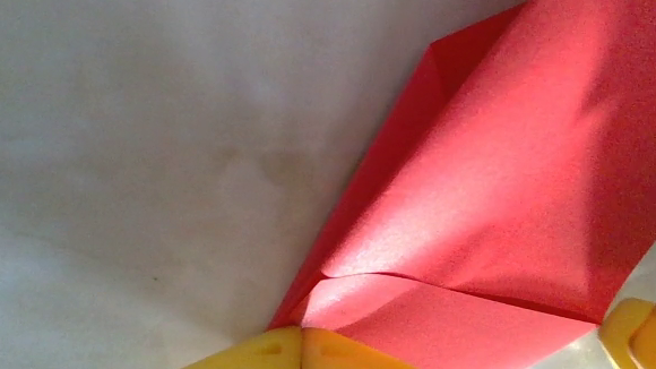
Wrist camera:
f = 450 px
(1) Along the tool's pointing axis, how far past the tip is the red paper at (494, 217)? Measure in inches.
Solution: Looking down the gripper's axis, the fingertips are behind the red paper at (494, 217) by 0.3 in.
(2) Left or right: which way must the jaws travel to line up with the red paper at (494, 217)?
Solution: To bring the tool in line with the red paper at (494, 217), nudge it right.
